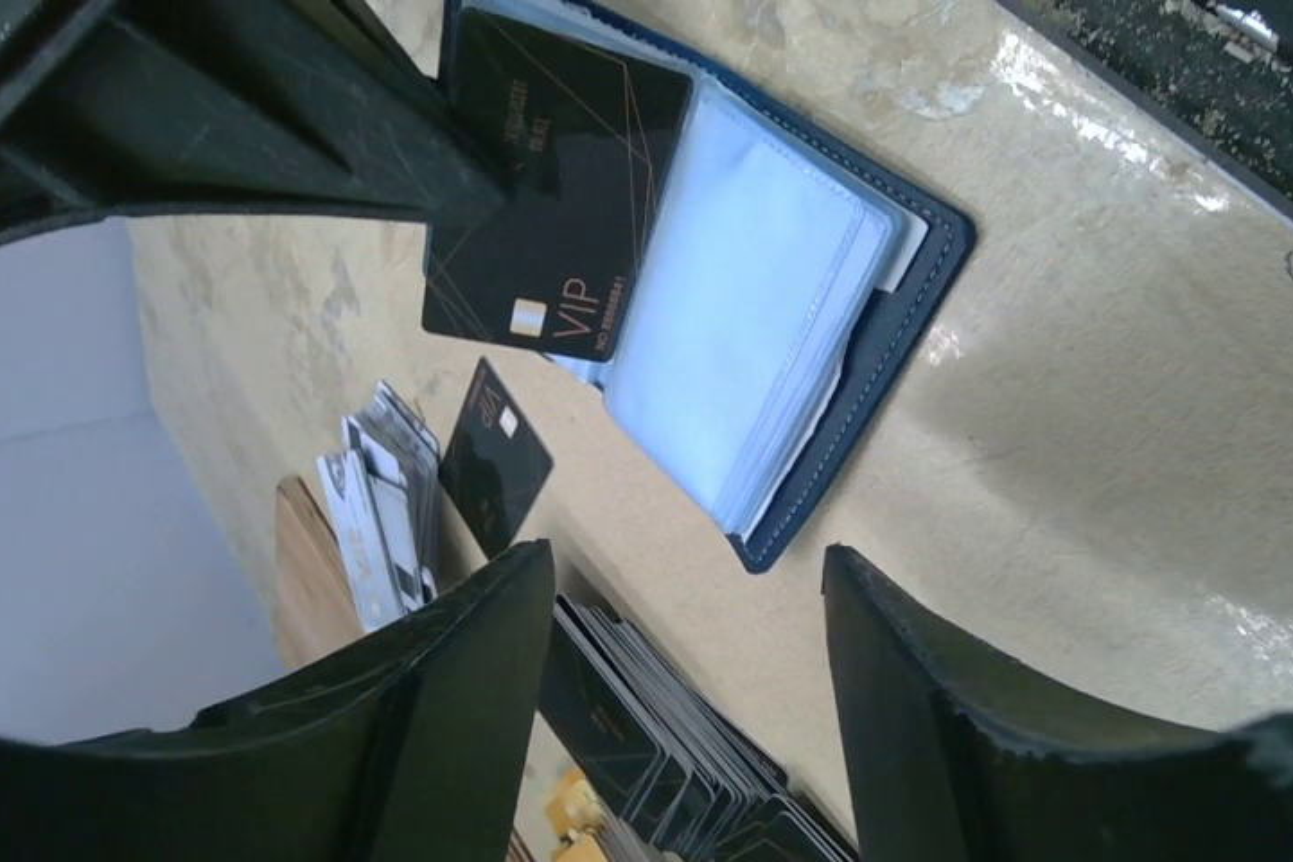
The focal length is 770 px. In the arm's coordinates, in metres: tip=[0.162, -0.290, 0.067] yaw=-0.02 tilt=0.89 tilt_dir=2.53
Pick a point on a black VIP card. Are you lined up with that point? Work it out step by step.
Black VIP card: pixel (570, 108)
Where the gripper would land, going straight down: (864, 475)
Offset right in the image ~ -0.068 m
Offset up in the image ~ 0.082 m
Image right, in the arm's axes = (cos(yaw), sin(yaw)) = (cos(-0.02), sin(-0.02)) = (1.000, -0.020)
Image up, in the arm's axes = (-sin(yaw), cos(yaw)) = (0.020, 1.000)
Move = offset right * image right + offset up * image up = -0.068 * (1.000, -0.020) + 0.082 * (0.020, 1.000) = (-0.066, 0.083) m
Goal = tip + move = (0.162, -0.290) + (-0.066, 0.083) = (0.096, -0.207) m
Length of the move = sqrt((-0.066)**2 + 0.083**2) = 0.106 m
Lined up (within 0.02 m)? 0.106 >= 0.02, so no
